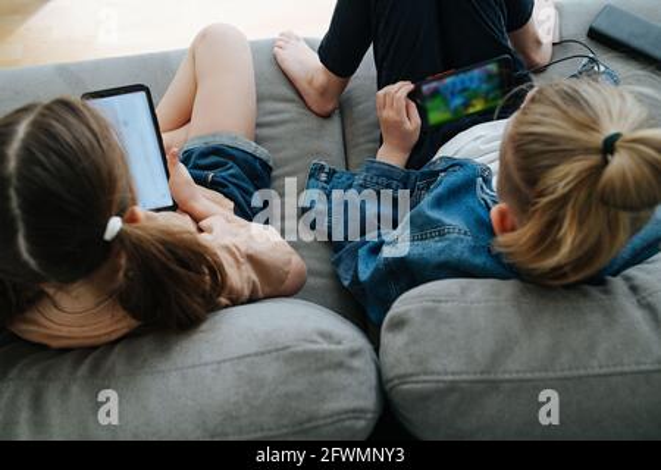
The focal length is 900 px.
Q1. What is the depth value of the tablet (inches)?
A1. 43.7

